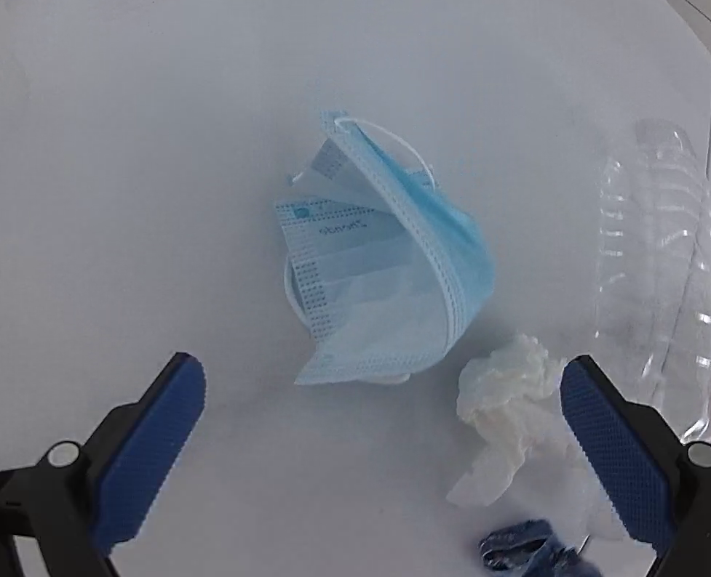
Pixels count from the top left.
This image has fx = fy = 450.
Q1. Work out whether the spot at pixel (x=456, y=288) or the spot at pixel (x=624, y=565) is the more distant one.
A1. the spot at pixel (x=624, y=565)

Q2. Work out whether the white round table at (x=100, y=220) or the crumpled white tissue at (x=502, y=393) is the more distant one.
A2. the white round table

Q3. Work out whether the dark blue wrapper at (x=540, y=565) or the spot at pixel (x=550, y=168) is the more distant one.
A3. the spot at pixel (x=550, y=168)

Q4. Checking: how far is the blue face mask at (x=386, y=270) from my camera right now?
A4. approx. 19.5 cm

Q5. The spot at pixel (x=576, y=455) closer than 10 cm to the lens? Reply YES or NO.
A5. NO

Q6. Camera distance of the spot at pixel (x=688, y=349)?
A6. approx. 22.3 cm

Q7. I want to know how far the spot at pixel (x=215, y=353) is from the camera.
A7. approx. 19.6 cm

